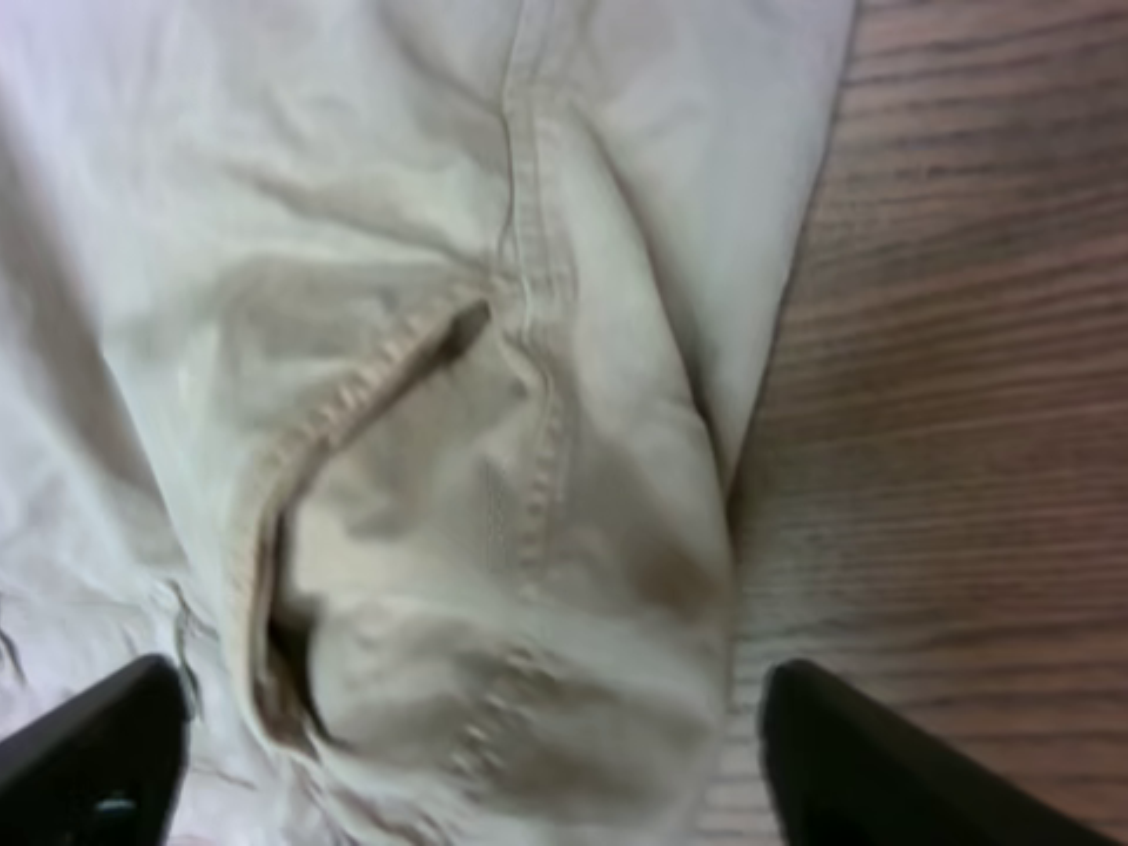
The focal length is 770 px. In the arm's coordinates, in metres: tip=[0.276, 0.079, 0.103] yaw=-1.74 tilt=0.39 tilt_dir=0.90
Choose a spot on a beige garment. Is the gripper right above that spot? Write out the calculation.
Beige garment: pixel (257, 294)
Where the gripper would land: (598, 492)
Error right in the image ≈ -0.110 m
Error up in the image ≈ 0.038 m
Image right, in the arm's axes = (cos(yaw), sin(yaw)) = (cos(-1.74), sin(-1.74)) = (-0.168, -0.986)
Image up, in the arm's axes = (-sin(yaw), cos(yaw)) = (0.986, -0.168)
Move = error right × image right + error up × image up = -0.110 × (-0.168, -0.986) + 0.038 × (0.986, -0.168) = (0.056, 0.102) m
Target = tip + move = (0.276, 0.079) + (0.056, 0.102) = (0.332, 0.181) m
Distance to move = √(0.056² + 0.102²) = 0.116 m
Lined up (within 0.02 m)? 0.116 ≥ 0.02, so no
